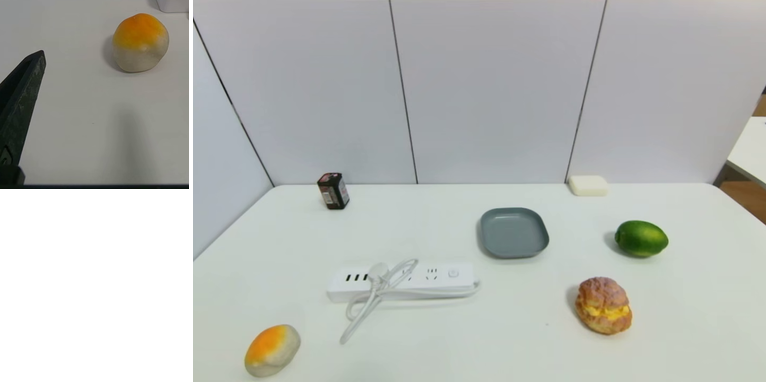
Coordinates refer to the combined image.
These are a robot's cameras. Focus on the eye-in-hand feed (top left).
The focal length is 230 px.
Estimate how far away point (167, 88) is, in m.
0.220
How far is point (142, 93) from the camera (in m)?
0.216
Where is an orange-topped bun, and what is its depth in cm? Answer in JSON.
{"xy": [140, 41], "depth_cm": 21.3}
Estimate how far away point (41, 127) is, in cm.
19.2
